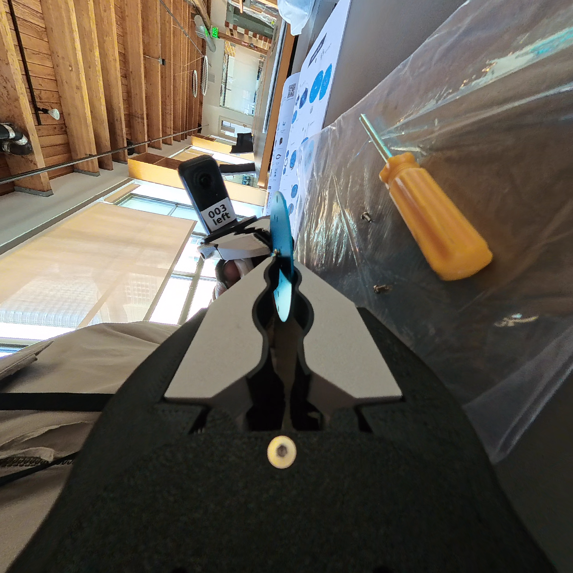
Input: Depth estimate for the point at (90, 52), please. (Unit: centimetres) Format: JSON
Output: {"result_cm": 346.7}
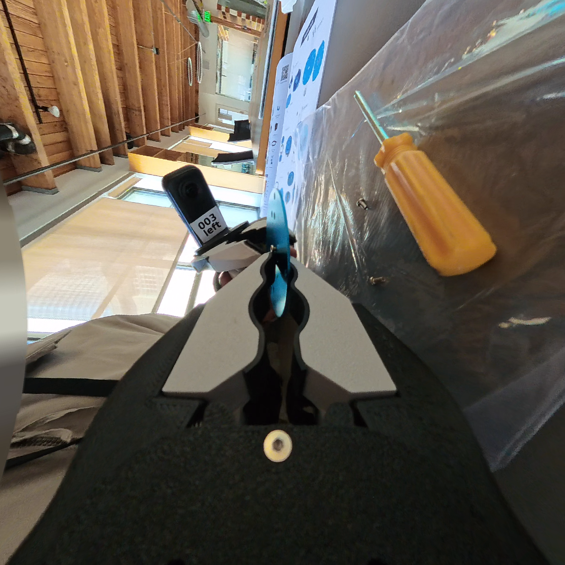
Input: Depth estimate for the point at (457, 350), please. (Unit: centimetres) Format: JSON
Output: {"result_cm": 7.8}
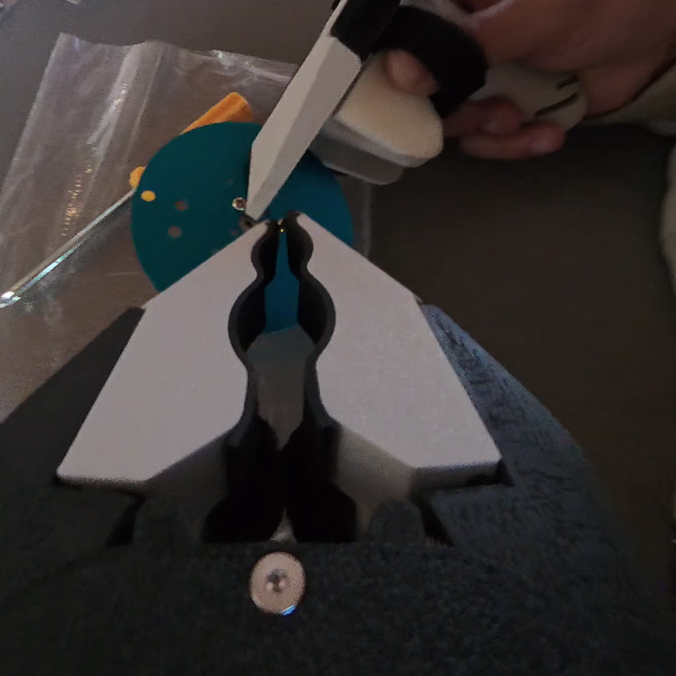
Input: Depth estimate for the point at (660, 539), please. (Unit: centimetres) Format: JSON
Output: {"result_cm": 21.0}
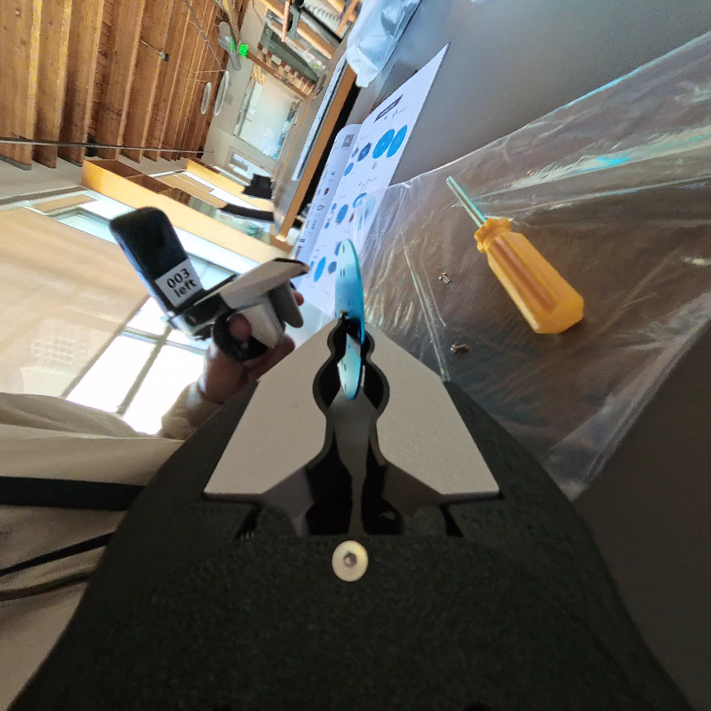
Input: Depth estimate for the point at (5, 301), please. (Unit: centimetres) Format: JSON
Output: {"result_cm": 193.1}
